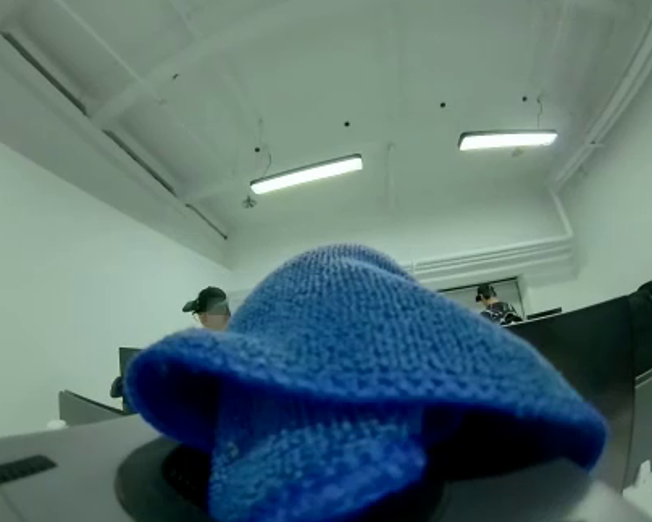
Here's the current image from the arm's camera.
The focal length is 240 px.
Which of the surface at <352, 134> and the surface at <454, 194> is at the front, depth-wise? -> the surface at <352, 134>
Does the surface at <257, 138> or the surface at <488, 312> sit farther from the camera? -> the surface at <257, 138>
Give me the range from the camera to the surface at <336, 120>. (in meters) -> 2.45 meters
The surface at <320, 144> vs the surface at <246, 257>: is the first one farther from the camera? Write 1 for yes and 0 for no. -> 0
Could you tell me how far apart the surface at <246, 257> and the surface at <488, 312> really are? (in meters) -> 3.36 meters
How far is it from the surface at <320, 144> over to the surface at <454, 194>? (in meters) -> 2.05 meters
